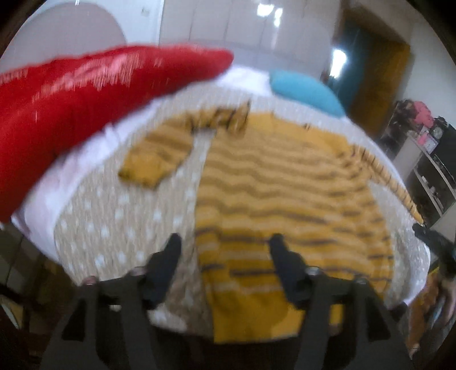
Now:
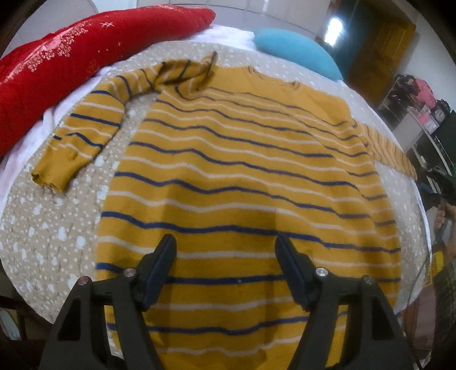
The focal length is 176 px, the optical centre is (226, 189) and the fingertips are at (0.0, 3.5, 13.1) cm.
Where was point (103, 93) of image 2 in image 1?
[174, 126]
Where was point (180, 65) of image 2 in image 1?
[228, 112]
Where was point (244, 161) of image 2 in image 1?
[279, 182]
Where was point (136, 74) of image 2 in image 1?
[198, 115]
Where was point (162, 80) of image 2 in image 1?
[216, 121]
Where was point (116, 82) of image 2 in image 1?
[185, 120]
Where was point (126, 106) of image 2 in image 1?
[192, 137]
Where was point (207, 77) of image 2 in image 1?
[245, 121]
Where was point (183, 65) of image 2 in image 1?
[230, 113]
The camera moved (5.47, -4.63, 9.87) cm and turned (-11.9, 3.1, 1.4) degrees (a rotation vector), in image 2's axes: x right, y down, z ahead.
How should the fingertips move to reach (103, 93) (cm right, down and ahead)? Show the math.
Match in image 1: (174, 126)
Lens distortion: too large to triangulate
Estimated depth ~ 17.0 cm
Right of the camera ~ -17.0 cm
Down from the camera ~ -13.3 cm
From the fingertips = (right, down, depth) - fingertips = (-17.0, -13.3, 17.0) - (0.0, 3.5, 13.1) = (-17.0, -16.8, 3.9) cm
Between the fingers? no
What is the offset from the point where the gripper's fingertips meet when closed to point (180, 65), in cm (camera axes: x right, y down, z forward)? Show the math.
Match in image 1: (228, 112)
Lens distortion: too large to triangulate
Estimated depth ~ 21.9 cm
Right of the camera ~ -7.2 cm
Down from the camera ~ -19.7 cm
From the fingertips = (right, down, depth) - fingertips = (-7.2, -19.7, 21.9) - (0.0, 3.5, 13.1) = (-7.2, -23.2, 8.8) cm
Between the fingers? no
